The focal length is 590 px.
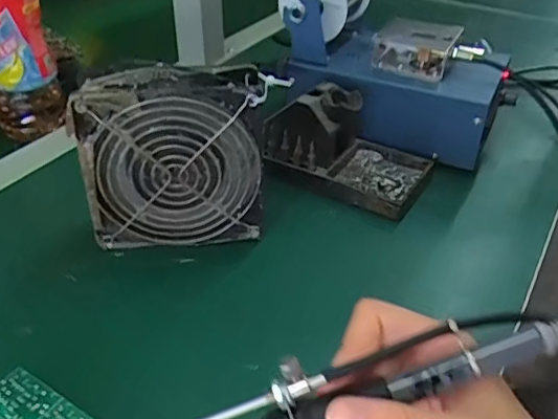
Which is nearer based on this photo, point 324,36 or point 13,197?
point 13,197

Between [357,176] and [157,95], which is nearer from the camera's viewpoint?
[157,95]

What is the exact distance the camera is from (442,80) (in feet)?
1.675

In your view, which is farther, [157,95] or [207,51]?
[207,51]

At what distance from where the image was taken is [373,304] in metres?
0.259

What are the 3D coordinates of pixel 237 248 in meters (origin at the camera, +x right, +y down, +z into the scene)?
(-0.031, 0.029, 0.434)

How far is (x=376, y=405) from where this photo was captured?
0.225 m

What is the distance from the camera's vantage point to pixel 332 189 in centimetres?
47.6

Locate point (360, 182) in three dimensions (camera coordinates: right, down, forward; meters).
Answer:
(0.068, -0.022, 0.497)

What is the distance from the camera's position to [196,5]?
660 mm

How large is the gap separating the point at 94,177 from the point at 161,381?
0.153m

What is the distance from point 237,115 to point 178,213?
0.275ft

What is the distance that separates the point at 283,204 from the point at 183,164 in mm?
98

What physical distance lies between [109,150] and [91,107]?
3.1cm

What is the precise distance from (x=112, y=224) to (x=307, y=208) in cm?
14.7

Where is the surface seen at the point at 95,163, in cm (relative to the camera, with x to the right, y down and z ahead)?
(-11.8, -2.9, 38.5)

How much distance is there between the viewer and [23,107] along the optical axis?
55.7cm

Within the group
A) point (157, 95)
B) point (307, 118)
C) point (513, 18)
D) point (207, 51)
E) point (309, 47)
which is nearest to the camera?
point (157, 95)

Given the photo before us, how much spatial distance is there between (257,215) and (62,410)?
18.8 centimetres

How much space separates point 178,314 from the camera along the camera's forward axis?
42.0 centimetres

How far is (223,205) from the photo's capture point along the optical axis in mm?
416

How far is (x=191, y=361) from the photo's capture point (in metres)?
0.423

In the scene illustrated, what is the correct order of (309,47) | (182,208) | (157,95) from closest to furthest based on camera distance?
(157,95), (182,208), (309,47)
